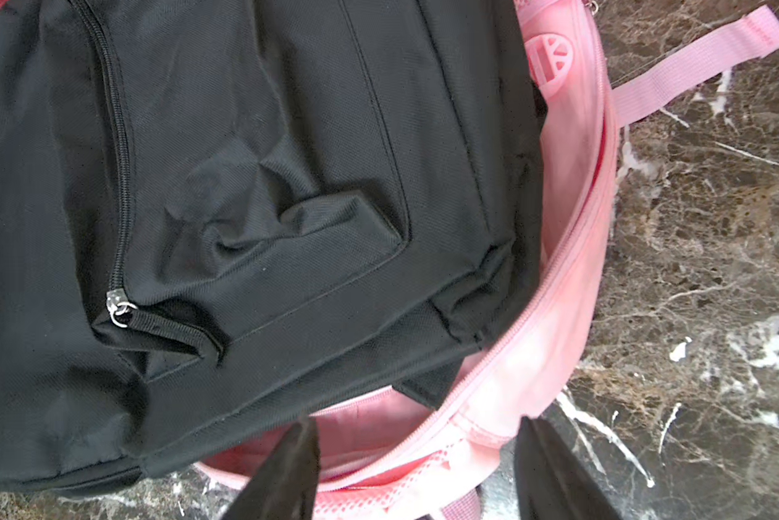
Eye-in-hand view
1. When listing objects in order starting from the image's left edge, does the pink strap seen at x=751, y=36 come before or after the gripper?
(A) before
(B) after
(B) after
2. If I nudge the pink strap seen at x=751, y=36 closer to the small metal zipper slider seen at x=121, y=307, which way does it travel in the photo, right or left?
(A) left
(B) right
(A) left
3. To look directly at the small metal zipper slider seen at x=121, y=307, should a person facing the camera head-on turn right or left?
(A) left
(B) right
(B) right
